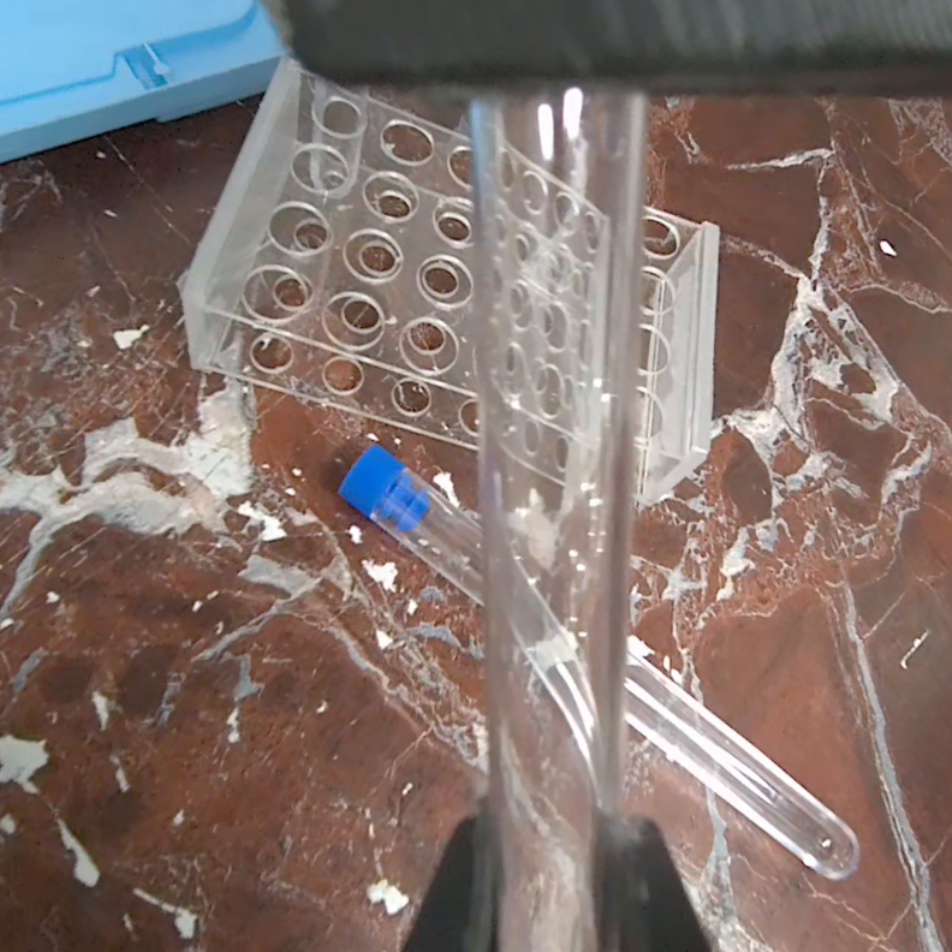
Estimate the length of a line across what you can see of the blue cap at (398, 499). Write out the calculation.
True span ≈ 2.2 cm
Endpoints: (353, 466), (424, 518)
Span in pixels = √((424 - 353)² + (518 - 466)²) = 88 px
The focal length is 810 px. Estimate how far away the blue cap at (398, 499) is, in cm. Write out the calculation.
Depth = focal length · true span / span in pixels = 810 · 2.2 / 88 = 20.3 cm
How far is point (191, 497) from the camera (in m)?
0.199
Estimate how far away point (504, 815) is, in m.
0.095
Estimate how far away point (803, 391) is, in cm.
28.0
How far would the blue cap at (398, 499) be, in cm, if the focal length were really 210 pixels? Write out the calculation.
Depth = focal length · true span / span in pixels = 210 · 2.2 / 88 = 5.3 cm
